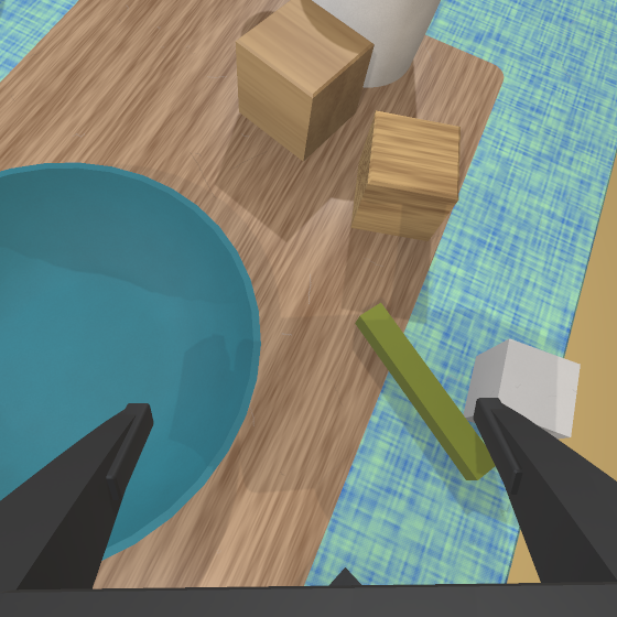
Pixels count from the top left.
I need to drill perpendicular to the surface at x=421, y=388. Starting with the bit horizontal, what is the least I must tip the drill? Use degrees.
89
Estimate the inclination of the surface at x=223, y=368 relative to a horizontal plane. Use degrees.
44
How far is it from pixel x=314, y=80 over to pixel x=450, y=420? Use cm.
17
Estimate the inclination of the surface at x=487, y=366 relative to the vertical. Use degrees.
0
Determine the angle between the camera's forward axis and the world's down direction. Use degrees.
21
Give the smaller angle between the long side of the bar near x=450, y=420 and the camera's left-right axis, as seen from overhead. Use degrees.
56
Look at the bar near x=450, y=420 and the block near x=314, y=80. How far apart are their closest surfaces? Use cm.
10
